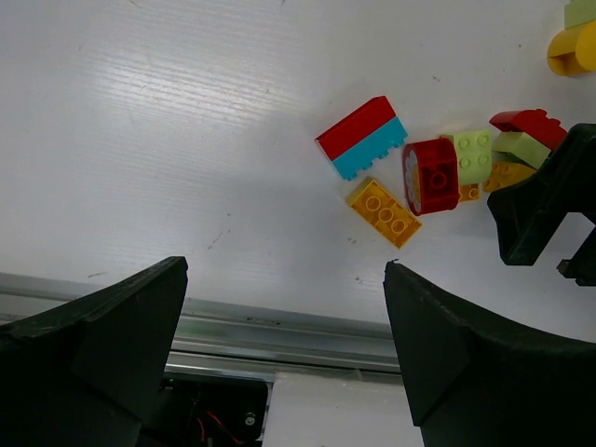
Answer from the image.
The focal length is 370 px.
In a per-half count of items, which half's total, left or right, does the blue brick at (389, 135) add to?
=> Right.
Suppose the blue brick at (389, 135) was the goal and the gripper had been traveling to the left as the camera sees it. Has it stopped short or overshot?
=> Overshot.
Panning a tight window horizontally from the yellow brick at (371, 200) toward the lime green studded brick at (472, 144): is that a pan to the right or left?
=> Right.
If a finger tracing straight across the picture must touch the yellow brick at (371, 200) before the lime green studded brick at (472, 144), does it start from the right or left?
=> Left.
